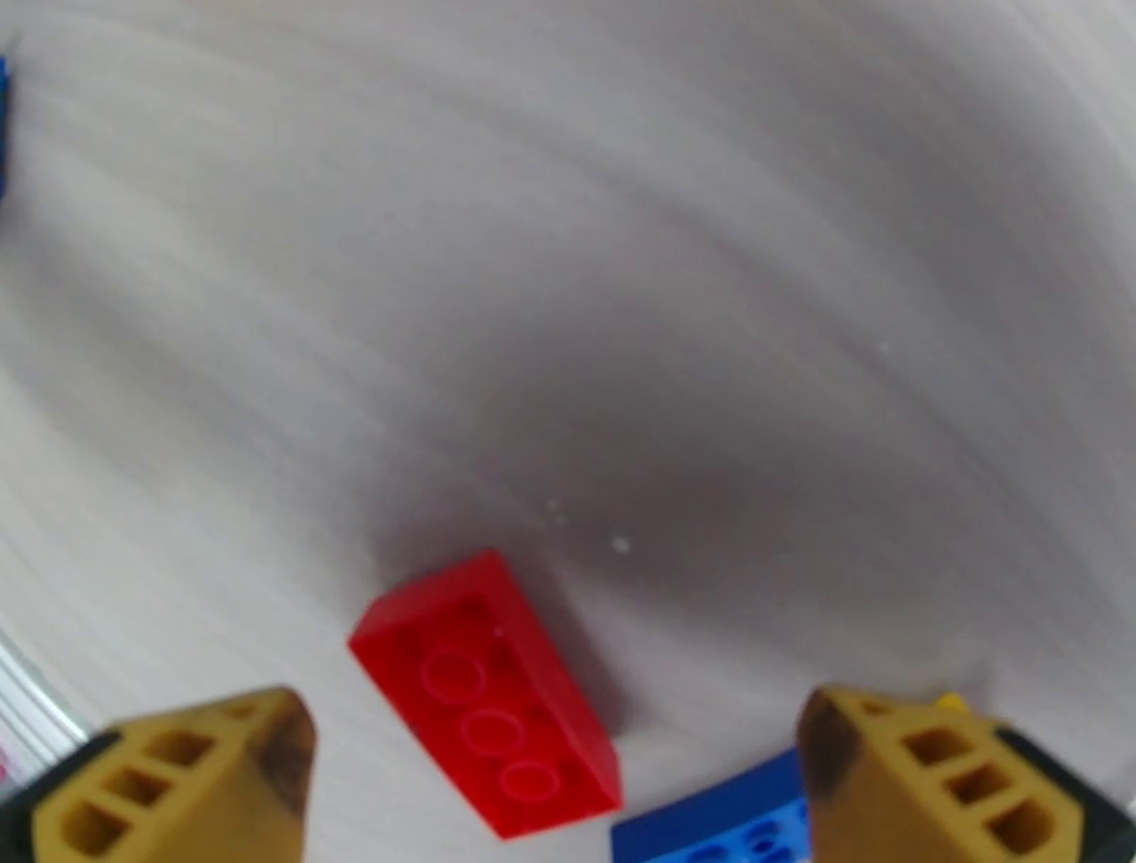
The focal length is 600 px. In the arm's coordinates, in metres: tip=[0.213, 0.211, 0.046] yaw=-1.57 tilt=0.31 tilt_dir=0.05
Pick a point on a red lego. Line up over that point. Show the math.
Red lego: at (455, 649)
Where the gripper would land: (575, 628)
Gap right in the image ≈ -0.022 m
Gap up in the image ≈ 0.006 m (measured parallel to the ground, though from here the point appears below the landing spot)
Image right, in the arm's axes = (cos(yaw), sin(yaw)) = (cos(-1.57), sin(-1.57)) = (0.001, -1.000)
Image up, in the arm's axes = (-sin(yaw), cos(yaw)) = (1.000, 0.001)
Move = gap right × image right + gap up × image up = -0.022 × (0.001, -1.000) + 0.006 × (1.000, 0.001) = (0.006, 0.022) m
New position = tip + move = (0.213, 0.211) + (0.006, 0.022) = (0.219, 0.233) m
Distance to move = √(0.006² + 0.022²) = 0.023 m
Lined up before moving (within 0.02 m)? 0.023 ≥ 0.02, so no
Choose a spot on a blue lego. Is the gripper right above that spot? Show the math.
Blue lego: at (751, 819)
Where the gripper would land: (575, 628)
Gap right in the image ≈ 0.045 m
Gap up in the image ≈ -0.051 m
Image right, in the arm's axes = (cos(yaw), sin(yaw)) = (cos(-1.57), sin(-1.57)) = (0.001, -1.000)
Image up, in the arm's axes = (-sin(yaw), cos(yaw)) = (1.000, 0.001)
Move = gap right × image right + gap up × image up = 0.045 × (0.001, -1.000) + (-0.051) × (1.000, 0.001) = (-0.051, -0.045) m
New position = tip + move = (0.213, 0.211) + (-0.051, -0.045) = (0.162, 0.166) m
Distance to move = √((-0.051)² + (-0.045)²) = 0.068 m
Lined up (within 0.02 m)? 0.068 ≥ 0.02, so no
